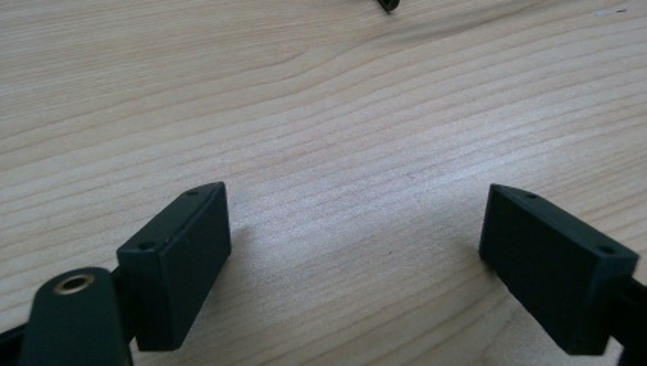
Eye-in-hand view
Q1. Which of these two is further from the camera: pixel x=179, y=153, pixel x=556, y=35?
A1. That would be pixel x=556, y=35.

Q2. pixel x=612, y=70 further than 30 cm from cam
A2. no

Q3. Find the real distance, not the image one, between pixel x=173, y=168 and pixel x=11, y=194. Give it in centimetres.
A3. Estimated: 5.4 cm.

Q4. what's the real distance pixel x=258, y=156 to pixel x=179, y=153
Give it in centimetres.
A4. It comes to 2.9 cm.

Q5. Which of pixel x=67, y=44 and pixel x=173, y=168 is the camera farther from?
A5. That would be pixel x=67, y=44.

Q6. how far is pixel x=612, y=70 from pixel x=67, y=44 in real life
Give it in centimetres.
A6. Somewhere around 23.8 cm.

